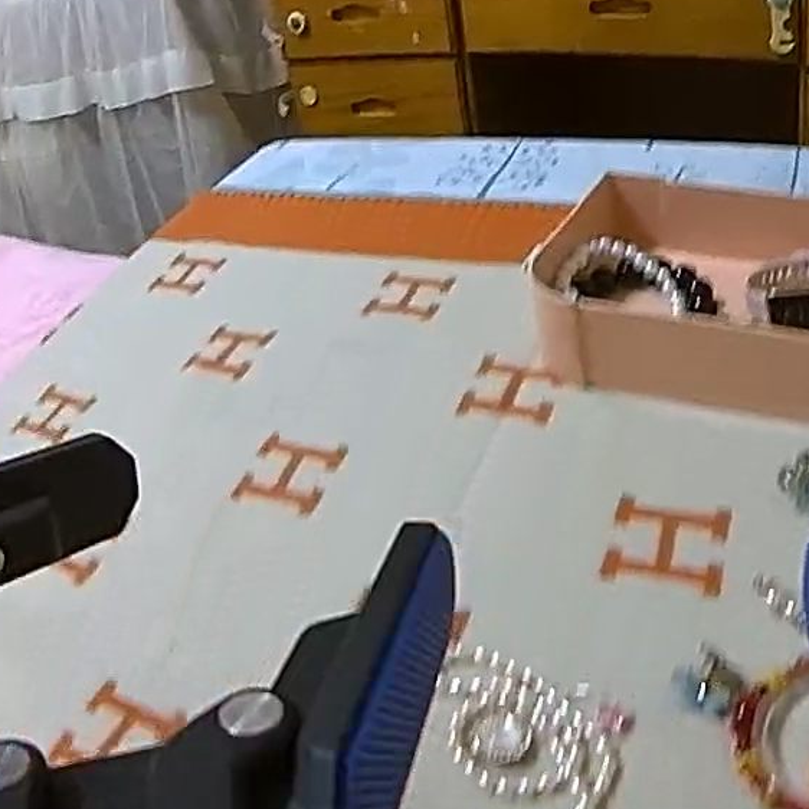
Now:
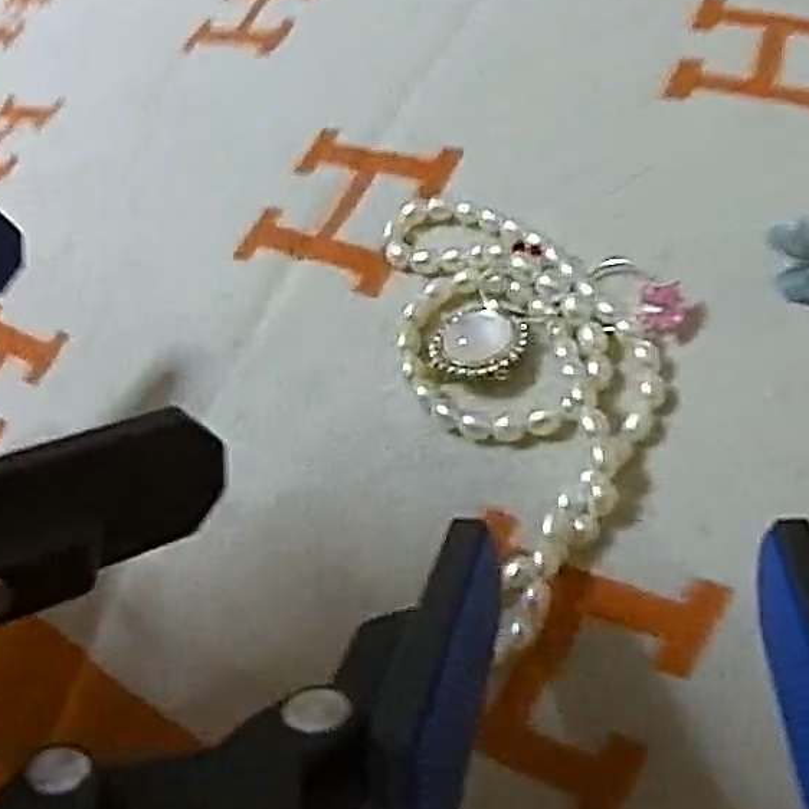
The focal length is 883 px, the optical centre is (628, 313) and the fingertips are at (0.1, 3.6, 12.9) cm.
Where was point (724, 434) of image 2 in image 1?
[651, 787]
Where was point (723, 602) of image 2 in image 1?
out of view
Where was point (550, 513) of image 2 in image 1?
out of view
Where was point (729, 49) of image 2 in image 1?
[638, 539]
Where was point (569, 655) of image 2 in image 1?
out of view
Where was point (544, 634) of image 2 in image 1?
out of view
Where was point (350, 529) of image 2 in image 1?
out of view
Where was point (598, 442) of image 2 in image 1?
[580, 795]
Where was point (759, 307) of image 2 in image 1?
[667, 715]
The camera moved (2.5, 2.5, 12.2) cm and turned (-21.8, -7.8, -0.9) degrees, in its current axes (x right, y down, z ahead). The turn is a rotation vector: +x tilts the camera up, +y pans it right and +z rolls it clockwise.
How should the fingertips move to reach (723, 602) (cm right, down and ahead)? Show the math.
Same point in image 1: out of view, so can't triangulate
Estimated depth: about 13.6 cm
Right of the camera: about 1.5 cm
Down from the camera: about 4.6 cm
Offset = (right, down, depth) - fingertips = (1.5, 4.6, 13.6) - (0.1, 3.6, 12.9) = (1.4, 1.0, 0.7) cm
If I closed now, would that point be between the fingertips? maybe
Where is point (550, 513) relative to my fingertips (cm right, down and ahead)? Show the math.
Same point in image 1: out of view, so can't triangulate
Estimated depth: about 14.8 cm
Right of the camera = (x - centre x) * depth / focal length = (550 - 628) * 14.8 / 883 = -1.3 cm
Down from the camera = (y - centre y) * depth / focal length = (513 - 313) * 14.8 / 883 = 3.4 cm
Offset = (right, down, depth) - fingertips = (-1.3, 3.4, 14.8) - (0.1, 3.6, 12.9) = (-1.4, -0.2, 1.9) cm
If I closed now, would that point be between the fingertips? no
